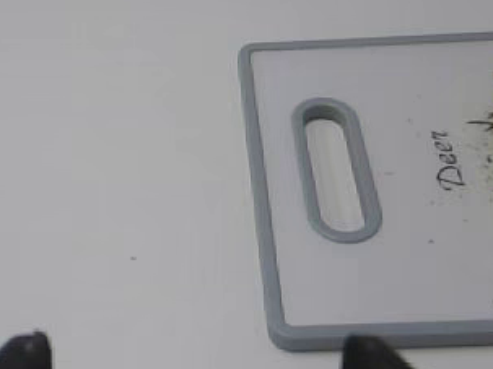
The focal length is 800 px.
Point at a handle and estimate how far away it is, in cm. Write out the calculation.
Position in the image: (311, 109)
Endpoints: (301, 177), (368, 164)
Apparent size = sqrt((368 - 301)^2 + (177 - 164)^2) = 68 px
Physical size ≈ 4.0 cm
Distance from the camera = focal length * physical size / apparent size = 800 * 4.0 / 68 = 47.1 cm
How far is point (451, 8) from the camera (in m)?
0.566
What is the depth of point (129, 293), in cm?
41.4
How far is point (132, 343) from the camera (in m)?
0.394
